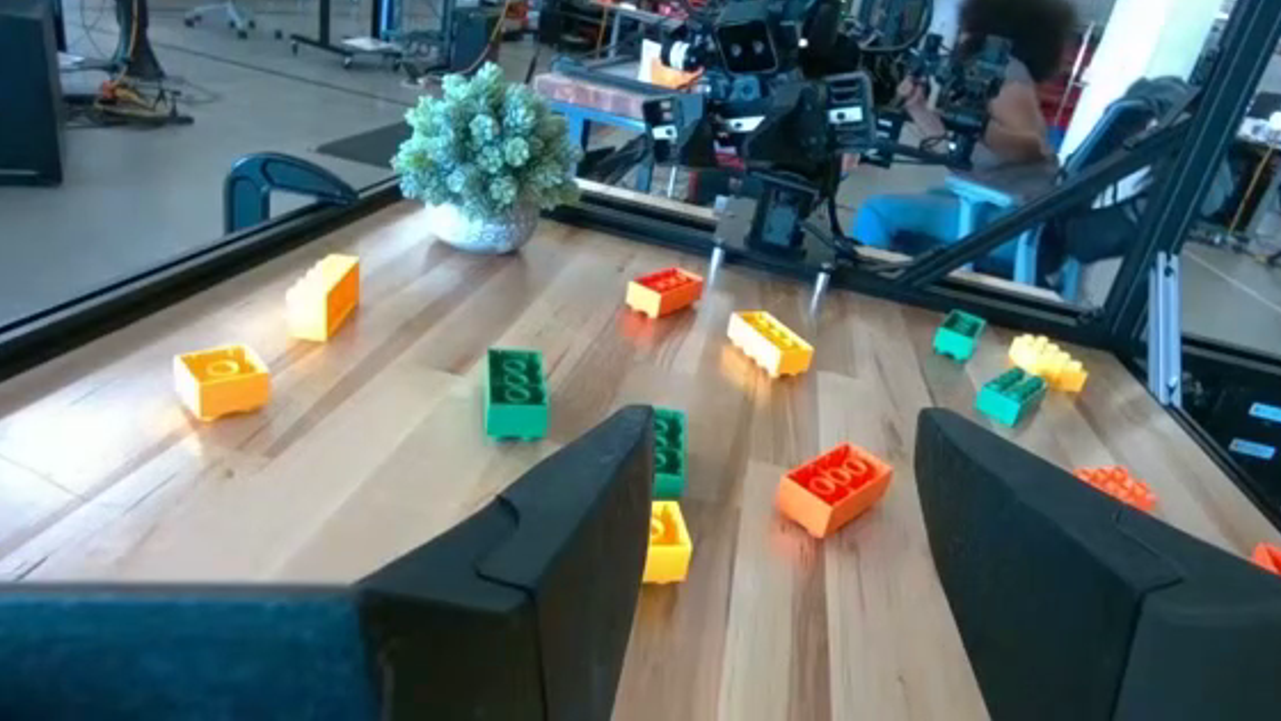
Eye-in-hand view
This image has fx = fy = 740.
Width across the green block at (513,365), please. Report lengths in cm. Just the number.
3.2

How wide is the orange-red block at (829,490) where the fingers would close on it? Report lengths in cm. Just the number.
3.8

